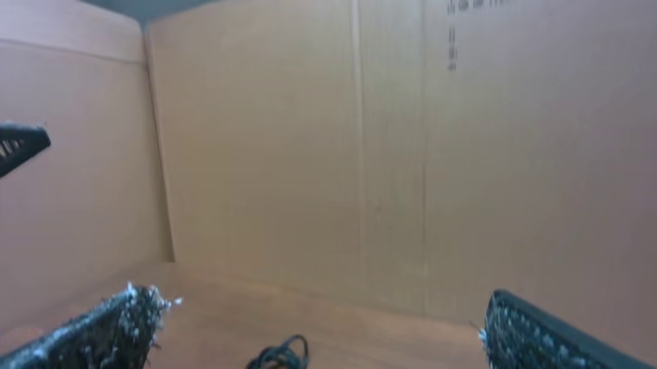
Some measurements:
> Taking the spot at (378, 70) as the closer one, how much farther is the spot at (114, 202)?
0.333 metres
> Depth estimate for the spot at (319, 328), please.
0.711 metres
> In three-dimensional space, how far apart are the spot at (47, 213) and the spot at (378, 70)?
0.897 metres
